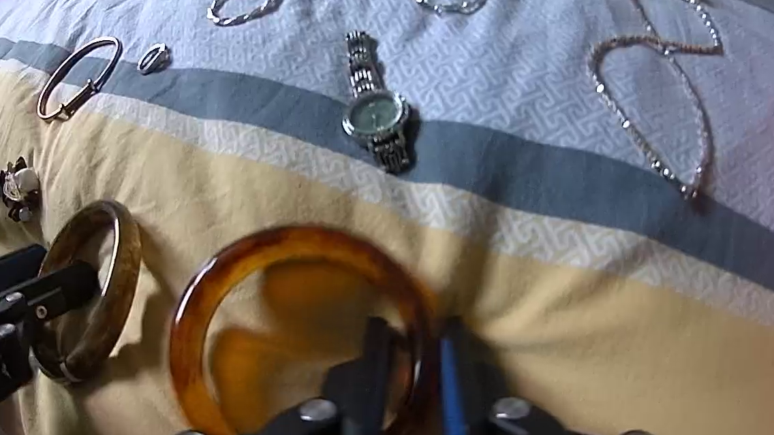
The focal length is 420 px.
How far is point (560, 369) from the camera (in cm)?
9.2
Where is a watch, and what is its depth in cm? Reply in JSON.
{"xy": [377, 117], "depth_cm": 13.9}
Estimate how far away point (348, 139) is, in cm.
13.7
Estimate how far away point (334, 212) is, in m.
0.122
